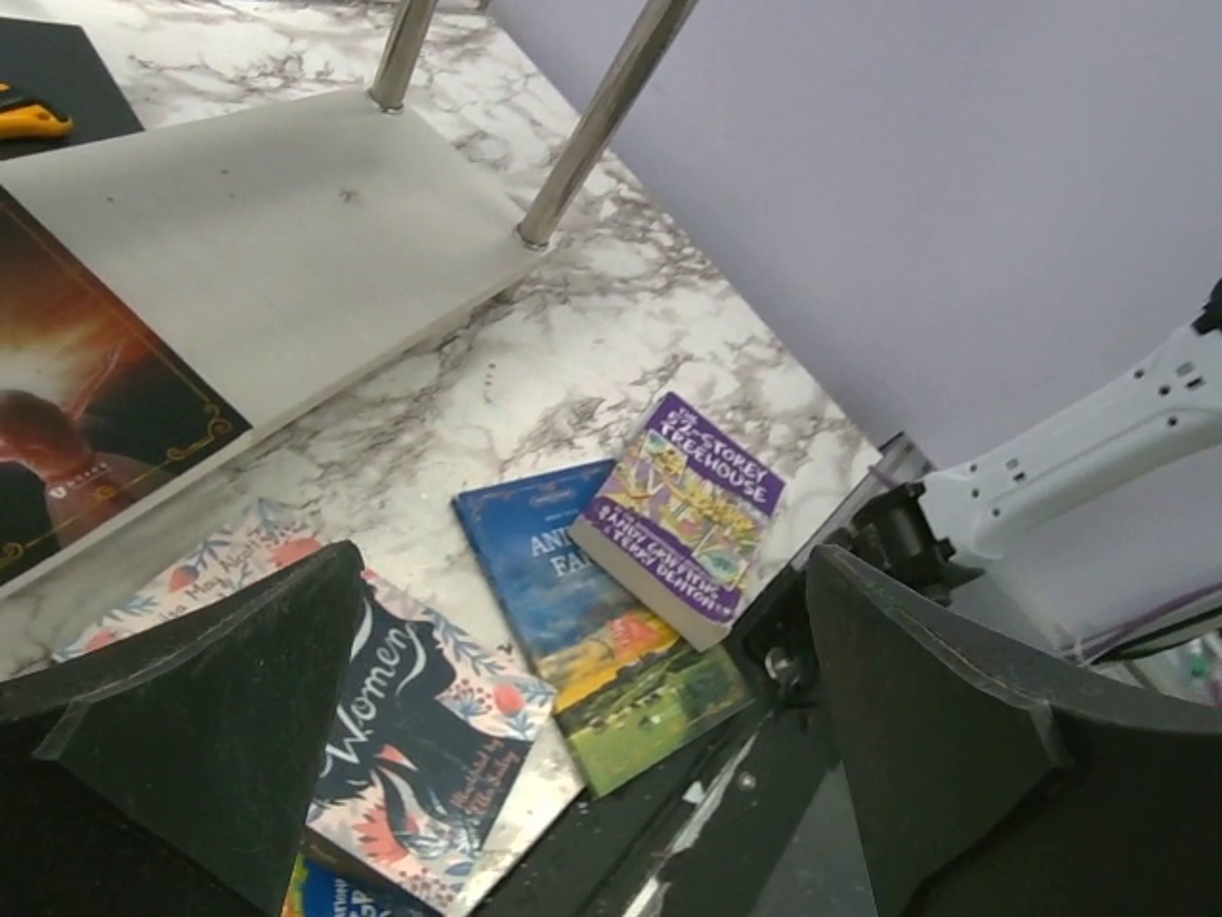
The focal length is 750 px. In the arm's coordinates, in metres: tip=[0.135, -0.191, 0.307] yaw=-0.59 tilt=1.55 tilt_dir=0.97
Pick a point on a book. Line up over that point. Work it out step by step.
Book: at (638, 692)
Spot straight below the gripper: (295, 850)
Offset right in the image ~ 0.187 m
Offset up in the image ~ 0.112 m
Image right, in the arm's axes = (cos(yaw), sin(yaw)) = (cos(-0.59), sin(-0.59)) = (0.831, -0.556)
Image up, in the arm's axes = (-sin(yaw), cos(yaw)) = (0.556, 0.831)
Move = offset right * image right + offset up * image up = 0.187 * (0.831, -0.556) + 0.112 * (0.556, 0.831) = (0.218, -0.011) m
New position = tip + move = (0.135, -0.191) + (0.218, -0.011) = (0.353, -0.202) m
Length of the move = sqrt(0.218**2 + (-0.011)**2) = 0.218 m
Lined up already (within 0.02 m)? 0.218 >= 0.02, so no
